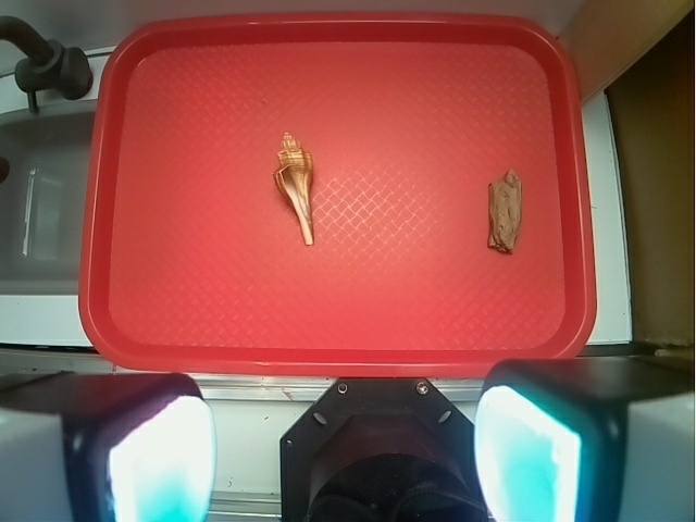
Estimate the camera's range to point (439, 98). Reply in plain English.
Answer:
That's 31.1cm.
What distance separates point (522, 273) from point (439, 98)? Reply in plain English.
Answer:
I get 16.8cm.
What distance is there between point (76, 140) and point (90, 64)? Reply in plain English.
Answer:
Straight line: 8.0cm.
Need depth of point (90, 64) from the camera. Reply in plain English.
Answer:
33.6cm.
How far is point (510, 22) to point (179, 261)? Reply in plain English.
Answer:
They're about 35.8cm apart.
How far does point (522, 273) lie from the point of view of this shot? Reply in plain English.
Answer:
Maybe 29.6cm.
